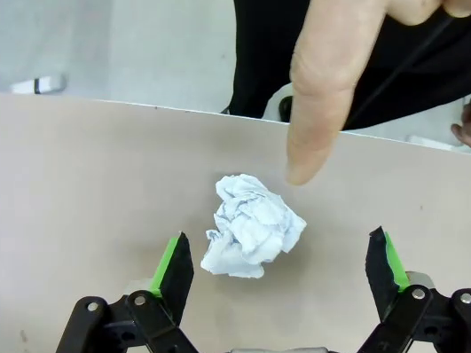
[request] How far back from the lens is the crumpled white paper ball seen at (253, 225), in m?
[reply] ~0.157 m.
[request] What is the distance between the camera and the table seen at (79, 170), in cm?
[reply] ~17.6 cm.
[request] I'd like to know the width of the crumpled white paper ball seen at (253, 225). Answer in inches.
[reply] ~1.9 in.
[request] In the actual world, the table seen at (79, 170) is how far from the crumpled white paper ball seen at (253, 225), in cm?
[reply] ~11.2 cm.
